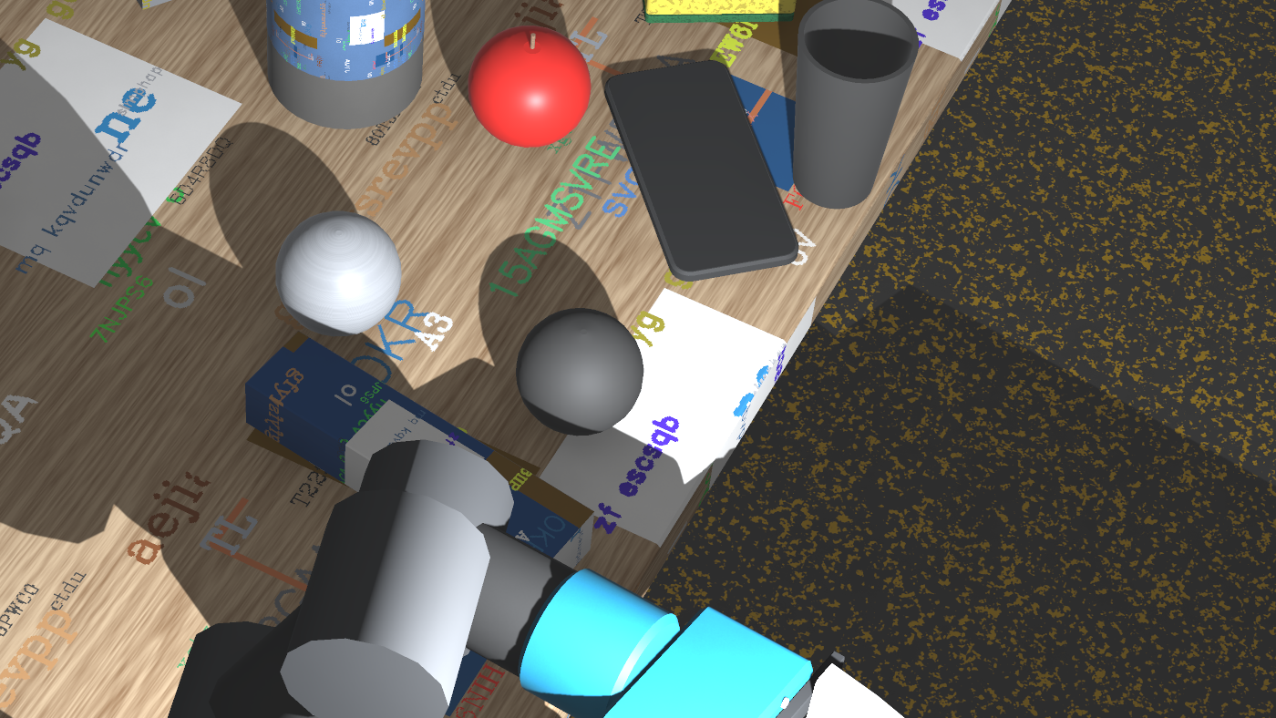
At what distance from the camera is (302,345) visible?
177.7 centimetres

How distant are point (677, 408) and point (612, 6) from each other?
295 millimetres

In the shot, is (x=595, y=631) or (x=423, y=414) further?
(x=423, y=414)

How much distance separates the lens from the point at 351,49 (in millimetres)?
1867

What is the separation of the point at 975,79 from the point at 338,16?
1186 millimetres

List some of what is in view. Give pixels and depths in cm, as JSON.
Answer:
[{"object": "cup", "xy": [848, 96], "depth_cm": 182.4}, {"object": "phone", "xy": [700, 170], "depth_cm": 190.8}]

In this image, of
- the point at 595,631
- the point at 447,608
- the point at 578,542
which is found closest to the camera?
the point at 447,608

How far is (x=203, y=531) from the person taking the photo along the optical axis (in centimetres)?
174.2

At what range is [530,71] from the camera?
1874 mm

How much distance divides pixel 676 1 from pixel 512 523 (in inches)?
15.57

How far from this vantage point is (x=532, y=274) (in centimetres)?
186.3

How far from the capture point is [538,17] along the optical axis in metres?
1.983

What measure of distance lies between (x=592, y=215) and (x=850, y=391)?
2.812ft

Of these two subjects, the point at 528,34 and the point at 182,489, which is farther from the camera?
the point at 528,34

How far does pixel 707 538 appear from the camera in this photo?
103.22 inches

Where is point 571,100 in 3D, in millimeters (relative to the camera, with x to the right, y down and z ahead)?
(-37, -142, 1883)

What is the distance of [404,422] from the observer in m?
1.751

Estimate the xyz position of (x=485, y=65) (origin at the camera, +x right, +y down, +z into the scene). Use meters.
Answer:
(-0.084, -0.162, 1.884)
